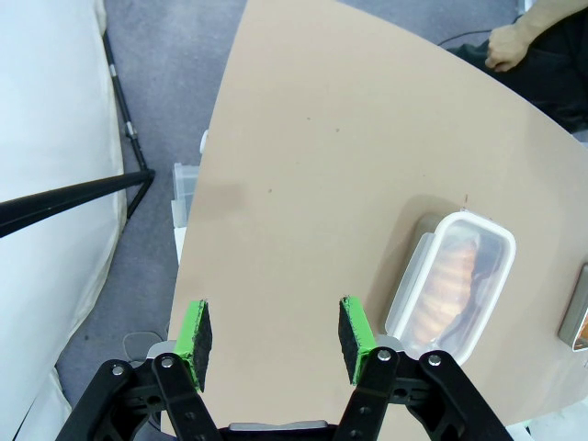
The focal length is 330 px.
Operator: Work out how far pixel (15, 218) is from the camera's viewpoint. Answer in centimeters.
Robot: approximately 30.1 centimeters
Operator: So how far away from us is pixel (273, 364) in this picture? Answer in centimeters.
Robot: approximately 39.1 centimeters
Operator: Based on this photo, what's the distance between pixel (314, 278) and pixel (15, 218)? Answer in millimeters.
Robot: approximately 368 millimeters
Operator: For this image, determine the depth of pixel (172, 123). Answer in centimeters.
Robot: approximately 130.0 centimeters
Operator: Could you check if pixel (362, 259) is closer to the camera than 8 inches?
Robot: nope
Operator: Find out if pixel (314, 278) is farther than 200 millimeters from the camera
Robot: yep
